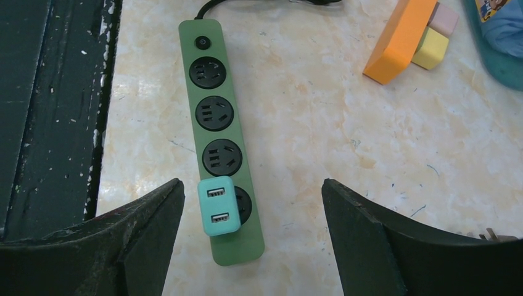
distance camera to the green power strip near (238, 246): 0.227 metres.
distance camera to the plug near (216, 194): 0.192 metres.
the plug near (216, 194) side relative to gripper (left/right): Left.
